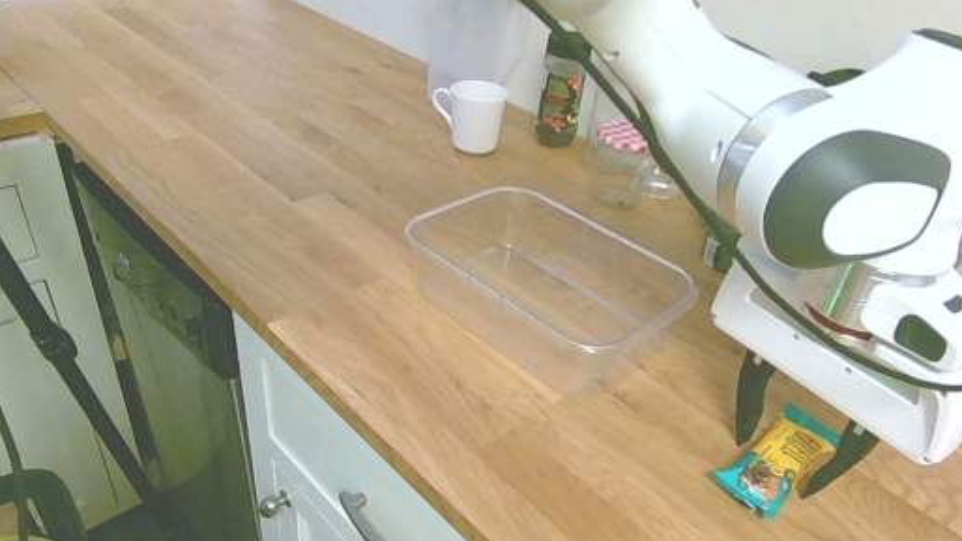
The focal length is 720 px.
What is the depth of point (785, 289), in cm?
53.9
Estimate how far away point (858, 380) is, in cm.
51.0
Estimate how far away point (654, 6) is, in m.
0.405
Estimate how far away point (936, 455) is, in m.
0.477
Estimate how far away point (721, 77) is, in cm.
44.7
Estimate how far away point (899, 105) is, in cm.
38.5
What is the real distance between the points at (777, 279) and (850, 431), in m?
0.124
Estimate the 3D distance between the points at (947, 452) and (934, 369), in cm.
6.3
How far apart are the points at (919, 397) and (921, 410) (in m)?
0.009
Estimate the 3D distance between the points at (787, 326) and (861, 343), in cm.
5.8
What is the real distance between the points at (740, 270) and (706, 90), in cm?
17.0
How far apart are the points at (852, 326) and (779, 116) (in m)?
0.162
